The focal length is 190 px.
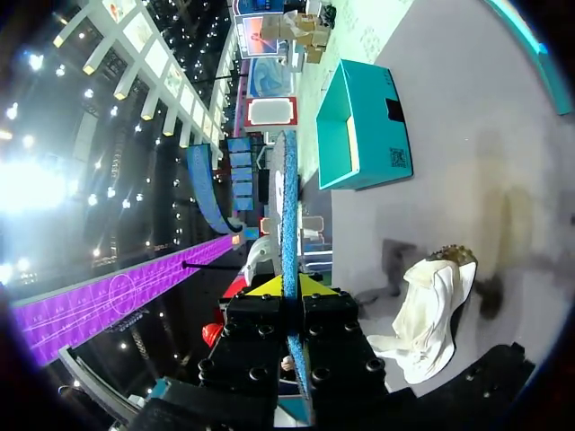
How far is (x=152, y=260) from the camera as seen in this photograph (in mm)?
5219

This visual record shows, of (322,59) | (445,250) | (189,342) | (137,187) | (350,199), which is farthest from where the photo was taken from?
(189,342)

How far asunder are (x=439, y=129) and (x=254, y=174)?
25.441ft

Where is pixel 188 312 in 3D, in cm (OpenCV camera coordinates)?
(-419.8, 432.0, 603.3)

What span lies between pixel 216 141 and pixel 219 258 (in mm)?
5170

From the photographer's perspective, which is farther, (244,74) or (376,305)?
(244,74)

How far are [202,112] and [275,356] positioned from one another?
354.22 inches

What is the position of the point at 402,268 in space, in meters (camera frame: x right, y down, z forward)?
(0.274, 0.154, 0.395)

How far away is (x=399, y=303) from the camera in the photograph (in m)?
0.39

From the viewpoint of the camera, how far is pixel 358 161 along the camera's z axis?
345 mm

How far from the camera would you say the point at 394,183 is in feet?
1.44

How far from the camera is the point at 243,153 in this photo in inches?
298.67

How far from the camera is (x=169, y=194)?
6229mm

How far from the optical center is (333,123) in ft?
2.35

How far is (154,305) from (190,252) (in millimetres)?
2829

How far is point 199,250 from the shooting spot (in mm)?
7340

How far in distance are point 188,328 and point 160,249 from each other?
3.46m

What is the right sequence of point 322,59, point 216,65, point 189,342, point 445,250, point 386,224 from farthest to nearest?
point 216,65, point 189,342, point 322,59, point 386,224, point 445,250

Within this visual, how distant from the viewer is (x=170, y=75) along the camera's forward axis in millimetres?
4686

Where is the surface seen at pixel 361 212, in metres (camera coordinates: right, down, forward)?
(0.254, 0.020, 0.661)

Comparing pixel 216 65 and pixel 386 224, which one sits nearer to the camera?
pixel 386 224

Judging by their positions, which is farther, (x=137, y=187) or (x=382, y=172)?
(x=137, y=187)

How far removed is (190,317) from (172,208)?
4.46 m
